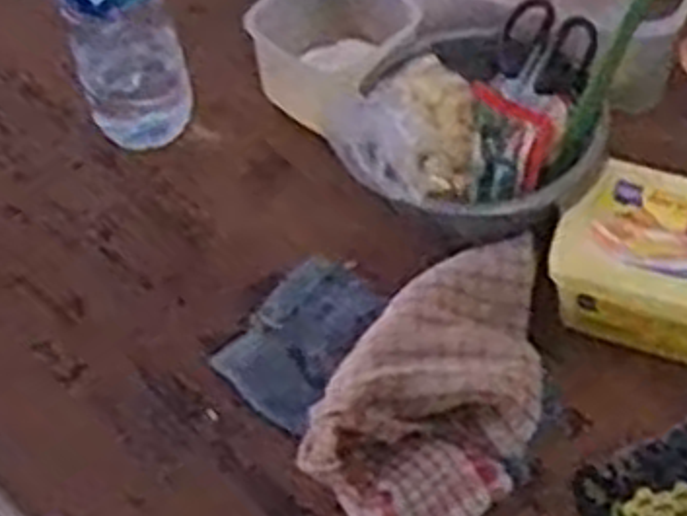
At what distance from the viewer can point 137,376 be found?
786mm

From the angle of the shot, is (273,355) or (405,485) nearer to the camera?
(405,485)

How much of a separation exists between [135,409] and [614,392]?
27.9cm

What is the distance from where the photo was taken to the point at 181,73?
863 millimetres

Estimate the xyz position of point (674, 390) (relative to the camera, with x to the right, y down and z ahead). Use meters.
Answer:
(0.185, 0.074, 0.720)

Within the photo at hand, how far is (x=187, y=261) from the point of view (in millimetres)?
836

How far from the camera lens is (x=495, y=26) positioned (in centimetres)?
84.5

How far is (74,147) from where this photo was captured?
88.8cm

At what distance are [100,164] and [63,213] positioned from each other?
0.142 ft

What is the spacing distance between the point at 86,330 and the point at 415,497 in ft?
0.877

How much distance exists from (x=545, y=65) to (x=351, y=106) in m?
0.156

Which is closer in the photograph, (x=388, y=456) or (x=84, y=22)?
(x=388, y=456)

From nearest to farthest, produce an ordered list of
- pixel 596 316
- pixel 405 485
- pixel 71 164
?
1. pixel 405 485
2. pixel 596 316
3. pixel 71 164

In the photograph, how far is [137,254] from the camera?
0.842 m

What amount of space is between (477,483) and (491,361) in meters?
0.067

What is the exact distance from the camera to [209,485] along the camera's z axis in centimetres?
73.5

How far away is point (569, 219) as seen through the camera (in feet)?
2.420

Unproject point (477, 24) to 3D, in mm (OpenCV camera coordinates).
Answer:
(88, -153, 842)

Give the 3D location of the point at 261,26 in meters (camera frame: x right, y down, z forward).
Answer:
(-0.055, -0.156, 0.878)

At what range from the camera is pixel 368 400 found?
0.668 m

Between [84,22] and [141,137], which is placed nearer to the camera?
[84,22]

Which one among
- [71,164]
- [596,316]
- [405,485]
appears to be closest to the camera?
[405,485]

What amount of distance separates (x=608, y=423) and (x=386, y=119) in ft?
0.684
